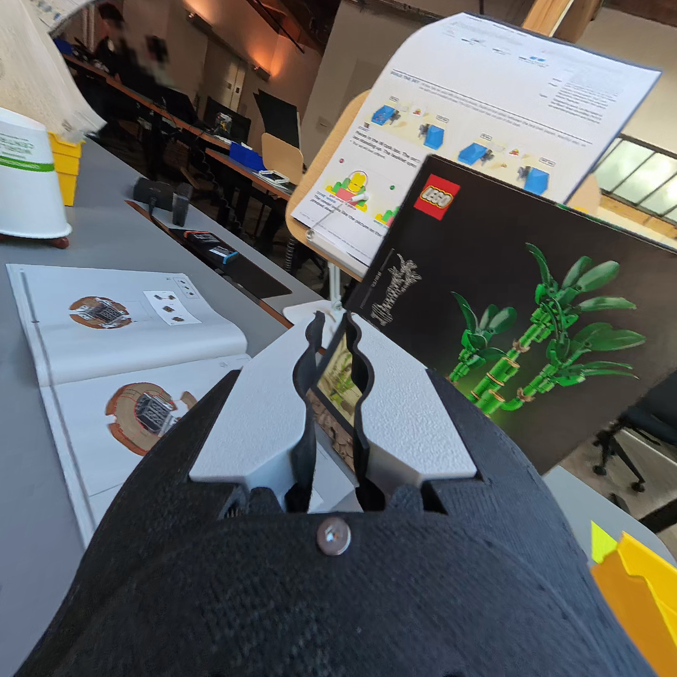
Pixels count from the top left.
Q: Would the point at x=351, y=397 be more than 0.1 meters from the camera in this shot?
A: yes
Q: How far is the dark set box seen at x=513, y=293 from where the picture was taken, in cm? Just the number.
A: 18.5
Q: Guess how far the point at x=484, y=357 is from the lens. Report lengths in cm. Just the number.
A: 19.8
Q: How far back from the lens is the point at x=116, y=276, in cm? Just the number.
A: 36.2
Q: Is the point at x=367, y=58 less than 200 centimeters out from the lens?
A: no
